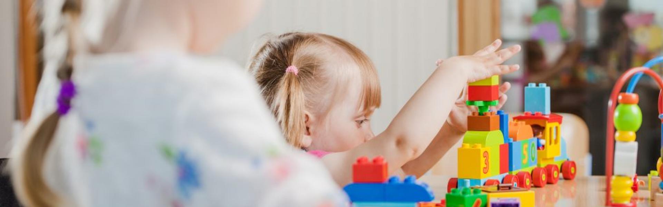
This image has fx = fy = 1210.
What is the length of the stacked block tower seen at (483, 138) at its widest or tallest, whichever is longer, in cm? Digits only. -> 24
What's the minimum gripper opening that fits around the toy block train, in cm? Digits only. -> 27
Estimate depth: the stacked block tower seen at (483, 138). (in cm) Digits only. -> 265
